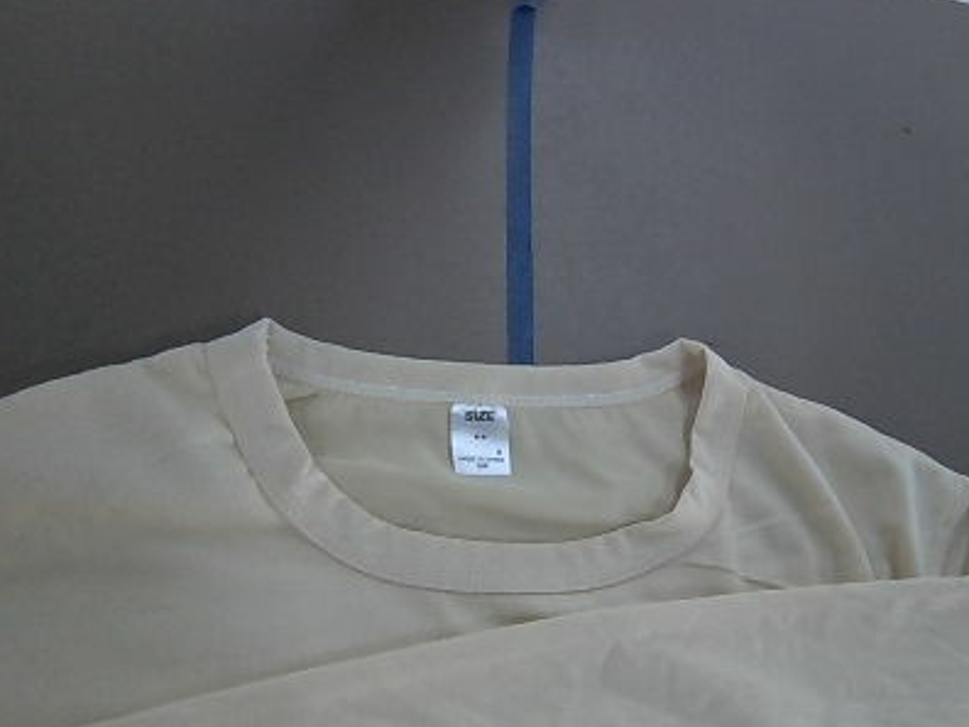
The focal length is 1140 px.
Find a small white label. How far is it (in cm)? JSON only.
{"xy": [480, 429], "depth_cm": 39.7}
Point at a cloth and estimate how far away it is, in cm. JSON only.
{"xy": [241, 689], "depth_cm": 33.9}
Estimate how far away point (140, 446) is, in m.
0.343
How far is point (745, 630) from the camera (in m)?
0.403
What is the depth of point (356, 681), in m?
0.351
